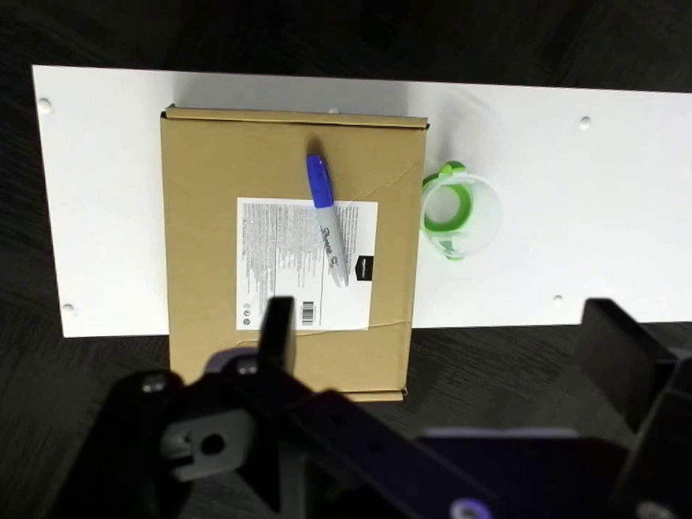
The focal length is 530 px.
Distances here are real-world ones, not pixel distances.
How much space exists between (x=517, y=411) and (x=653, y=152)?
0.977 meters

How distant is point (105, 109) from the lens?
0.547 m

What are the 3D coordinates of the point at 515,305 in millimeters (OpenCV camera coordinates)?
(215, 58, 676)

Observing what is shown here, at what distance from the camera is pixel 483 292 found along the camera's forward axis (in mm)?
665

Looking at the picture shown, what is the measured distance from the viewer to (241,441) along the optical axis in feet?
0.379

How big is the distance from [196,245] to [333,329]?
0.543 feet

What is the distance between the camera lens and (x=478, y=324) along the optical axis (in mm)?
677

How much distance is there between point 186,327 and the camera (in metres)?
0.535

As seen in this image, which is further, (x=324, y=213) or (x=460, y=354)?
(x=460, y=354)

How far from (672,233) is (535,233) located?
0.186 m

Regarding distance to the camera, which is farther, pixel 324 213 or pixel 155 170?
pixel 155 170

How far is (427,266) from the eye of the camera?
645 mm

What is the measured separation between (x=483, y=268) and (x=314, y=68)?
2.290 ft

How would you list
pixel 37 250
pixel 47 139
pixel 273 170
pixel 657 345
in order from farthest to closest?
1. pixel 37 250
2. pixel 47 139
3. pixel 273 170
4. pixel 657 345

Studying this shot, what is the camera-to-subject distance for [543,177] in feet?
2.085

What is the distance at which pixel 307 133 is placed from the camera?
50.1 centimetres

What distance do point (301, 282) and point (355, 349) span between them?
96 mm

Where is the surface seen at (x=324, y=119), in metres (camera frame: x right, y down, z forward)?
(-0.020, -0.133, 0.500)

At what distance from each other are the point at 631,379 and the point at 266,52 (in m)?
1.129

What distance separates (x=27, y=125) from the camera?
1.105 meters

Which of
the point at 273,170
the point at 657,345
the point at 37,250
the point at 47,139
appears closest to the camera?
the point at 657,345
